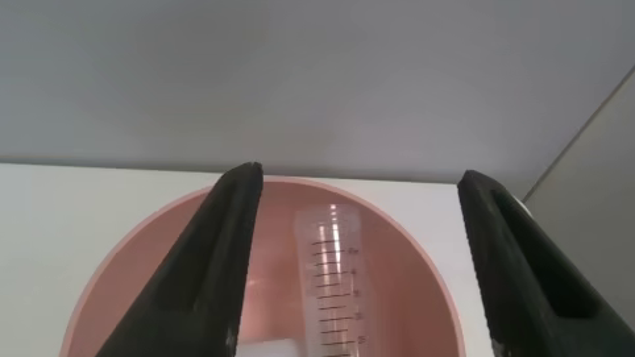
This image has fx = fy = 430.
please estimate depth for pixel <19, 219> About 26.0 centimetres
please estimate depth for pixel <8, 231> About 25.5 centimetres
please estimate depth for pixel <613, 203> About 32.8 centimetres
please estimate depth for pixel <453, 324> About 16.5 centimetres
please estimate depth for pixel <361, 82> About 23.8 centimetres
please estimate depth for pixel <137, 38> About 21.5 centimetres
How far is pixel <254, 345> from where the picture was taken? About 21.1 centimetres
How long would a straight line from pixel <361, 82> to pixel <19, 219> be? About 22.1 centimetres
